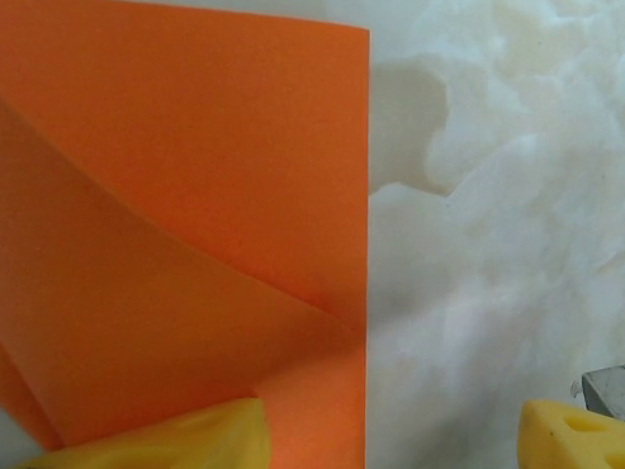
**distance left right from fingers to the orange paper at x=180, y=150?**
From here, 3.1 cm to the left.

